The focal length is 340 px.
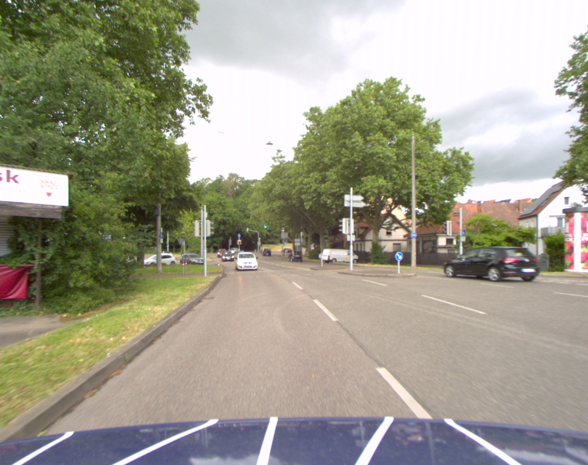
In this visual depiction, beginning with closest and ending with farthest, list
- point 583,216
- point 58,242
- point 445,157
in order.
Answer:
point 58,242
point 583,216
point 445,157

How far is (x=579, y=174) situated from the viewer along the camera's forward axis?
22416mm

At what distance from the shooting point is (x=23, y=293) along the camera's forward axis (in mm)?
6696

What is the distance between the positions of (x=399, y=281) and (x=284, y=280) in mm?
5459

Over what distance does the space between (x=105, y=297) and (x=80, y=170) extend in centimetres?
369

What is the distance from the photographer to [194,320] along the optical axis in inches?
318

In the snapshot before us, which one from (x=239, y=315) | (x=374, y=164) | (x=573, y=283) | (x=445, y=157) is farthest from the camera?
(x=445, y=157)

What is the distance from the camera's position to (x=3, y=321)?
6543mm

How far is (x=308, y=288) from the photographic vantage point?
13.4 meters

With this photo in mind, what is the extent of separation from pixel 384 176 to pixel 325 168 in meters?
8.93

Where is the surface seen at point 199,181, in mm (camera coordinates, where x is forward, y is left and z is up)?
(29681, 8356, 4418)

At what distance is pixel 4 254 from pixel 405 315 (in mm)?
8719

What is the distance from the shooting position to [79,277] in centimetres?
733

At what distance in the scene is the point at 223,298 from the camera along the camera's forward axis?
1150 cm

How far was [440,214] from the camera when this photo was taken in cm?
3677

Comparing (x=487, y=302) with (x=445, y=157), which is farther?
(x=445, y=157)

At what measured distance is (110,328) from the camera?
6313 mm

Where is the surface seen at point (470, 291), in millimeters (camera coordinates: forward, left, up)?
(11855, -5933, -2004)

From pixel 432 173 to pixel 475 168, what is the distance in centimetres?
401

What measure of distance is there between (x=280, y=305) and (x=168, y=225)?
2356cm

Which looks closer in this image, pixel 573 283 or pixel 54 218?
pixel 54 218

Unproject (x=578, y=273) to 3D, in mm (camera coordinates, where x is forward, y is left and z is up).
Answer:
(18268, -14464, -2160)

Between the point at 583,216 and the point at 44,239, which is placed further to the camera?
the point at 583,216
